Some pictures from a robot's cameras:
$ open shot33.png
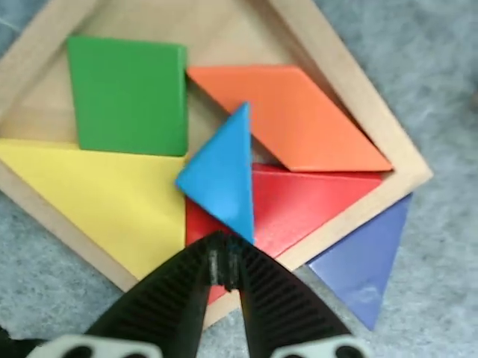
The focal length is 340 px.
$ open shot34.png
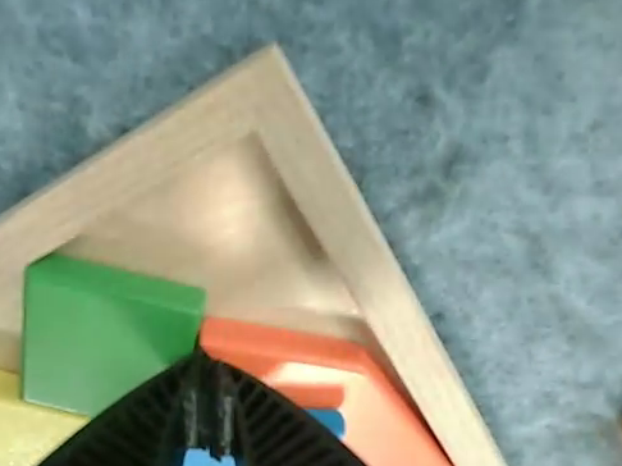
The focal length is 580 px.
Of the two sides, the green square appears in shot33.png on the left.
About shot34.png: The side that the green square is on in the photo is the left.
